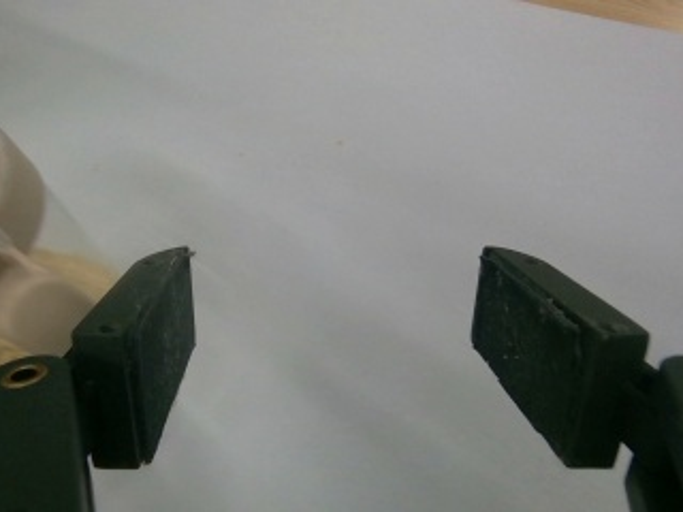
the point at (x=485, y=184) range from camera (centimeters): 22.1
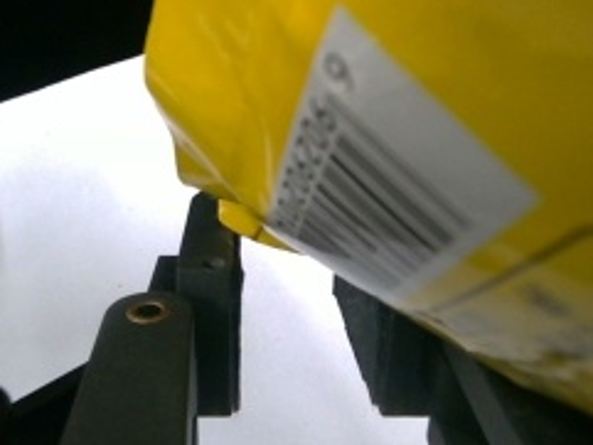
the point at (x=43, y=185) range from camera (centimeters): 30.3
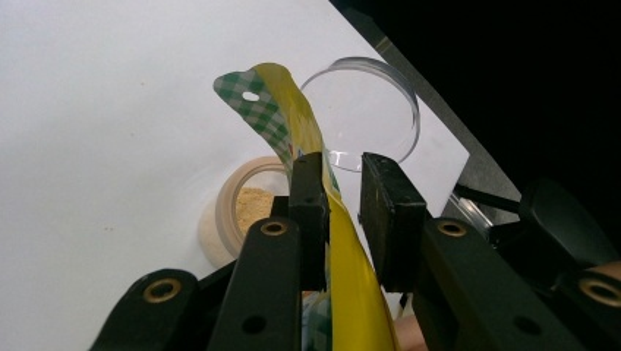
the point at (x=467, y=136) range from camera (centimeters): 135.9
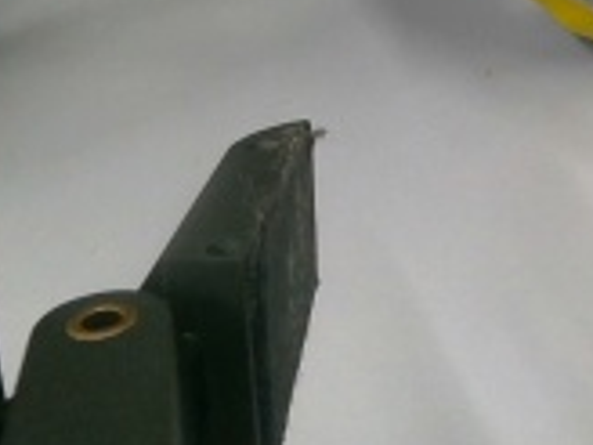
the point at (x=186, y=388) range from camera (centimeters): 7.2
